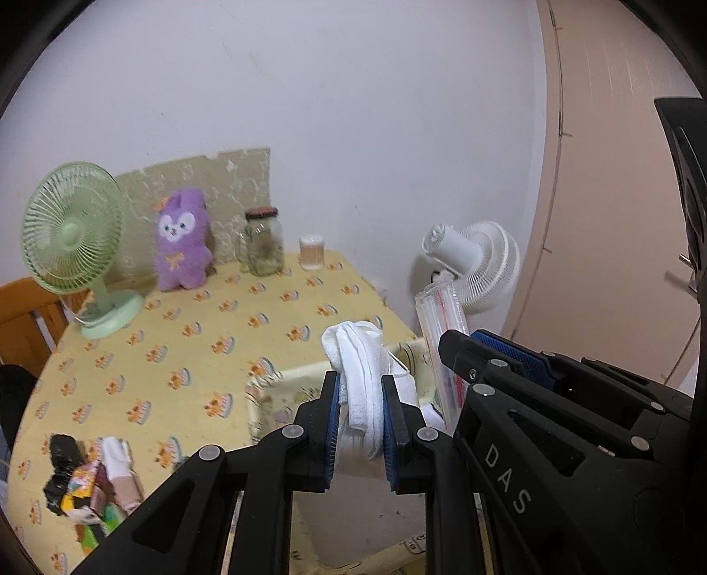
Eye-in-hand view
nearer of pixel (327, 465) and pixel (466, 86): Pixel (327, 465)
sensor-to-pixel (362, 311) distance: 47.1 centimeters
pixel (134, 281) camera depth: 52.1 centimeters
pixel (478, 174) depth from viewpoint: 79.7 centimeters
